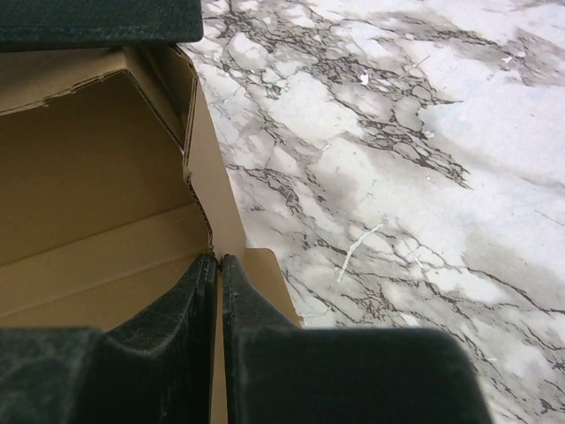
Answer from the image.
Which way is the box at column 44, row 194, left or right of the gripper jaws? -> left
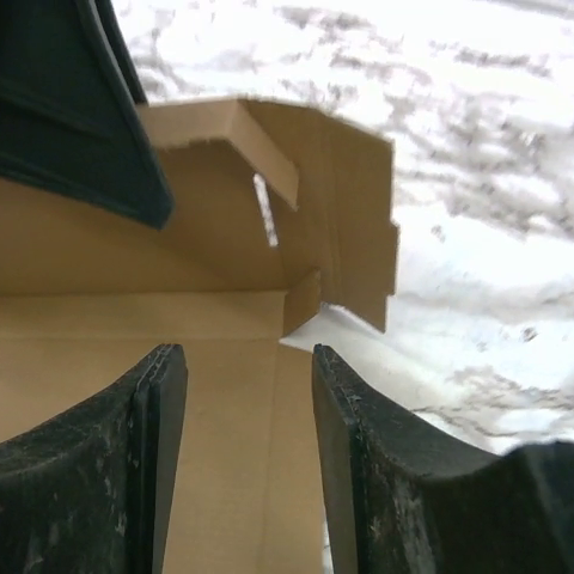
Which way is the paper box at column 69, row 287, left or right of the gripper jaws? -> left
